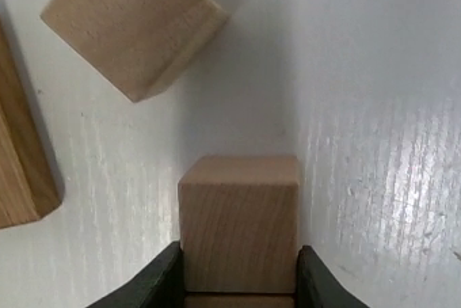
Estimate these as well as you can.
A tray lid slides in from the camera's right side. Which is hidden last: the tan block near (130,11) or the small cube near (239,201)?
the tan block
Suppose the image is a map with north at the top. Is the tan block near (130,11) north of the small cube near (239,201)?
yes
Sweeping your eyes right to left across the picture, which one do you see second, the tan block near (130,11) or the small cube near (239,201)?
the tan block
